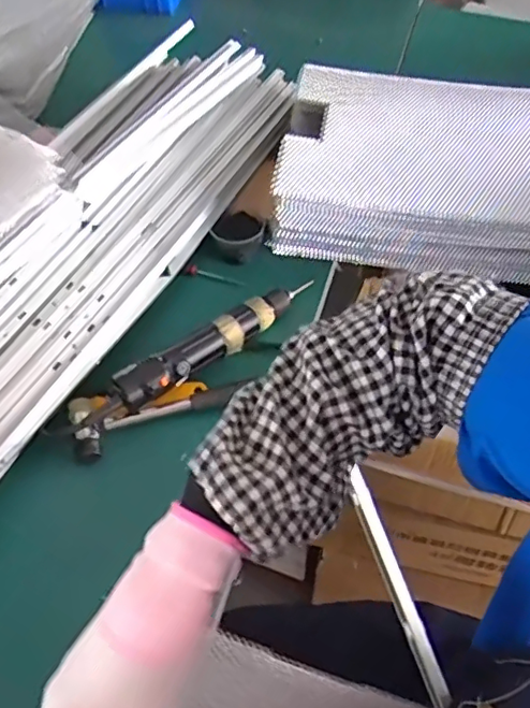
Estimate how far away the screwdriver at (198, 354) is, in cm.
63.2
